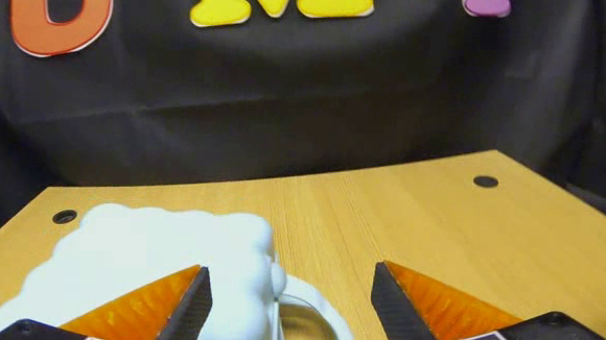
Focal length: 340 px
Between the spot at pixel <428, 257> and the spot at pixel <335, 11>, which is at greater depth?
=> The more distant is the spot at pixel <335, 11>.
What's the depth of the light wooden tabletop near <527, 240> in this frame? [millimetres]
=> Somewhere near 394 mm.
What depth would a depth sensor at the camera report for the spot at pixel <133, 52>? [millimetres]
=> Somewhere near 536 mm.
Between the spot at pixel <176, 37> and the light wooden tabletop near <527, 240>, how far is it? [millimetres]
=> approx 694 mm
